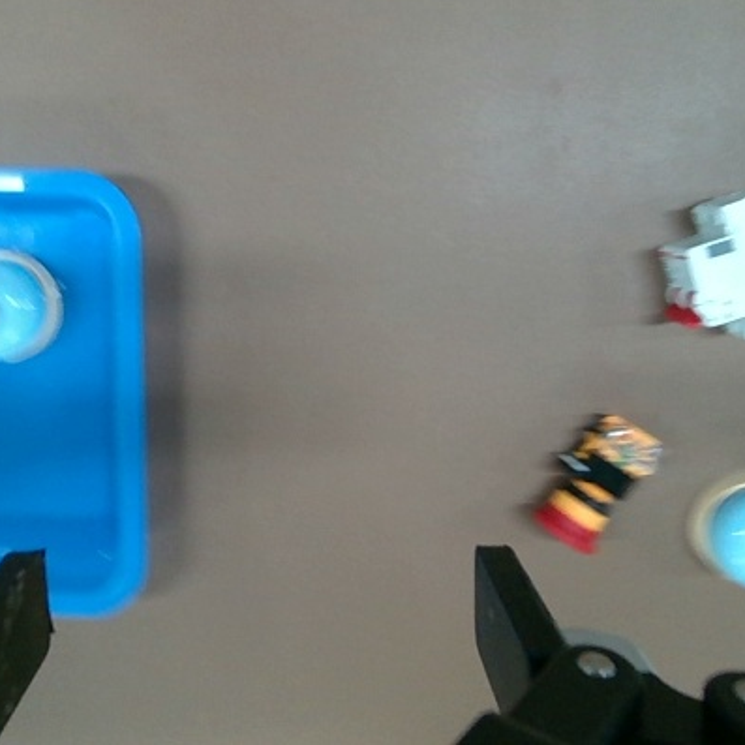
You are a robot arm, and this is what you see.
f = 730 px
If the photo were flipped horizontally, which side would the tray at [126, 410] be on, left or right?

right

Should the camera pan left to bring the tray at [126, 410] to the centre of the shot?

yes

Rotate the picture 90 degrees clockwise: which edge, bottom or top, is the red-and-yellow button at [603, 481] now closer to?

bottom

